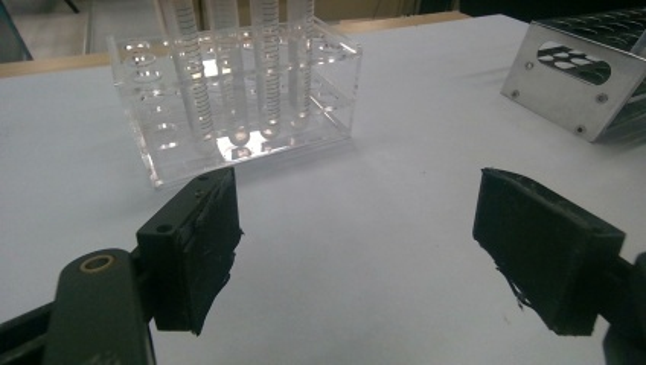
Query: How far into the scene is the spot at (99, 146), counting from the camera? Roughly is fine.
Result: Close to 25 centimetres.
Query: Depth to the spot at (35, 34), please. Roughly is fine.
Result: The camera is 222 centimetres from the spot at (35, 34).
Query: Who's closer to the camera, the spot at (369, 241) or the spot at (387, 306)?
Result: Looks like the spot at (387, 306).
Query: The spot at (259, 67) closer than the spot at (498, 295)? Answer yes or no.
Result: no
Query: How far is the spot at (259, 67) to the spot at (387, 306)? Roughly is fine.
Result: Close to 16 centimetres.
Query: Let me know the depth of the spot at (238, 292). Roughly is fine.
Result: Maybe 17 centimetres.
Query: What is the Euclidean distance between the spot at (99, 146) and the spot at (498, 295)? Roughly is fine.
Result: 29 centimetres
